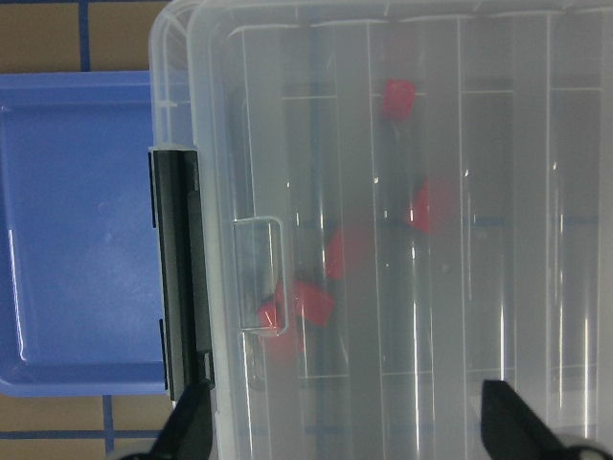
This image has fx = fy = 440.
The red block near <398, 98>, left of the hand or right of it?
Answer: right
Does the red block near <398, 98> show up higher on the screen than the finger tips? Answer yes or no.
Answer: yes
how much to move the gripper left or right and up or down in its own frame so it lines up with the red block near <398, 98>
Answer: right: 0.049 meters and up: 0.133 meters
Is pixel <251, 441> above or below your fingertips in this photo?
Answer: below
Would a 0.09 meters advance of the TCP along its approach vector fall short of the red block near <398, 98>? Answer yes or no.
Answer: yes
